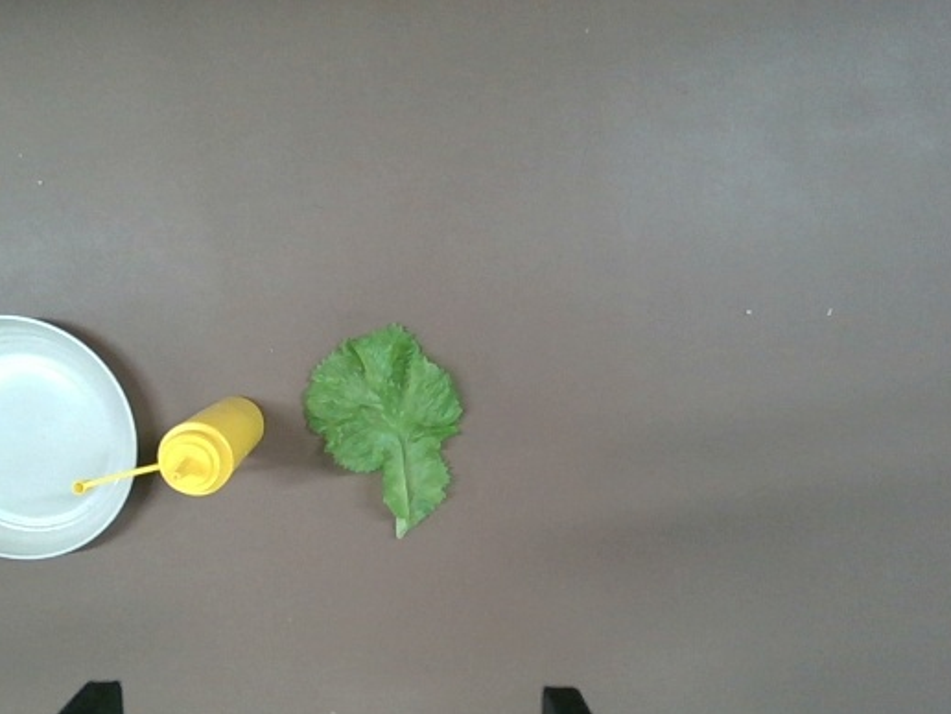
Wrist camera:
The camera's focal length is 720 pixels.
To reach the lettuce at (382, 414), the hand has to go right.
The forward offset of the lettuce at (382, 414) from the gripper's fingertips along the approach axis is 16.2 in.
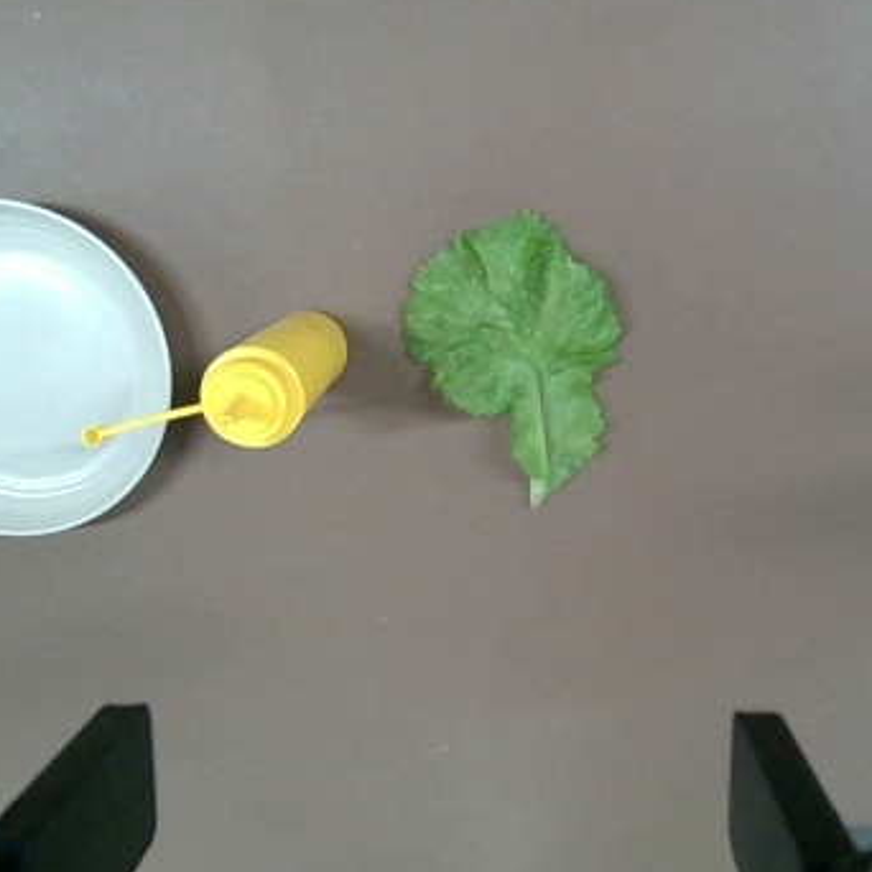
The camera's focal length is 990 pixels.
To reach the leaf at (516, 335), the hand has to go right.
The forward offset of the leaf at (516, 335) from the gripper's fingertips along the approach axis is 16.2 in.
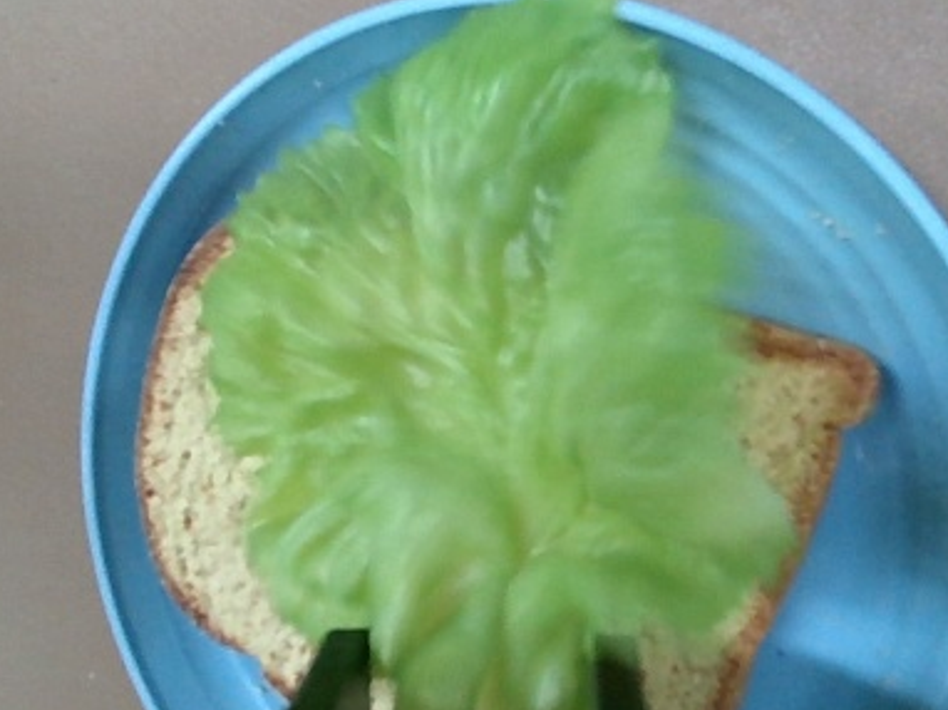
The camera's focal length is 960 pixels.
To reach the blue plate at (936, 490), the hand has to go right.
